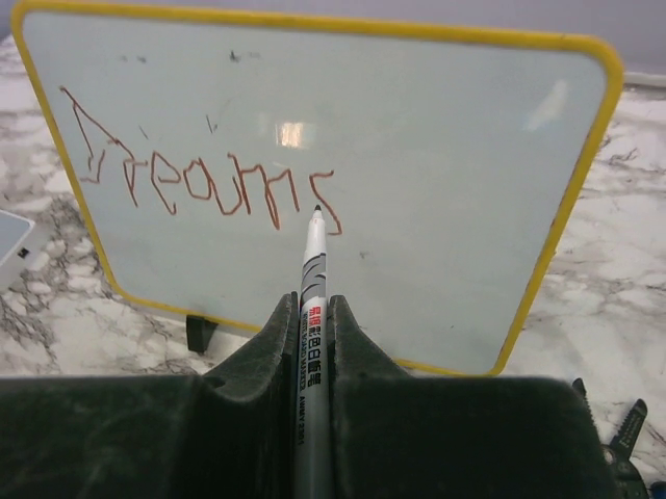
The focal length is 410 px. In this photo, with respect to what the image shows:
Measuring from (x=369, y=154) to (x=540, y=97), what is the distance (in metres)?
0.08

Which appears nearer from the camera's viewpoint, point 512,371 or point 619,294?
point 512,371

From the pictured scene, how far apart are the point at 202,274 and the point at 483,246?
189mm

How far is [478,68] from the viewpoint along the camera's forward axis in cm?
16.2

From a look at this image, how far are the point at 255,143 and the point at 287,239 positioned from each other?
61mm

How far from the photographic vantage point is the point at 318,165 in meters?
0.21

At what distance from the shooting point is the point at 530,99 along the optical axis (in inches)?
6.44

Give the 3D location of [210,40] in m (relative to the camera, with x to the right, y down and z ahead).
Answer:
(-0.059, -0.099, 0.188)

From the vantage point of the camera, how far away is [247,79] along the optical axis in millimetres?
195

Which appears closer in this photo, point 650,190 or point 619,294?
point 619,294

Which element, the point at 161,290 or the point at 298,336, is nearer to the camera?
the point at 298,336

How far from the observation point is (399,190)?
0.670ft

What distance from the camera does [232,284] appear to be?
0.28m

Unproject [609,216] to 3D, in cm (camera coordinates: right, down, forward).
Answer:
(23.9, -3.2, 35.4)

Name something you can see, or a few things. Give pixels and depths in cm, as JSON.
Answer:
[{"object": "marker", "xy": [313, 260], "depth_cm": 15.5}, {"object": "writing", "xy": [198, 182], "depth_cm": 24.3}, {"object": "whiteboard", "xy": [447, 156], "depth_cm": 18.6}]

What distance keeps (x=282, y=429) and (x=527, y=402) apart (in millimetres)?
59

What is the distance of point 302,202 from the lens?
22.9 centimetres

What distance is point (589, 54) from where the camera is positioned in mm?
152
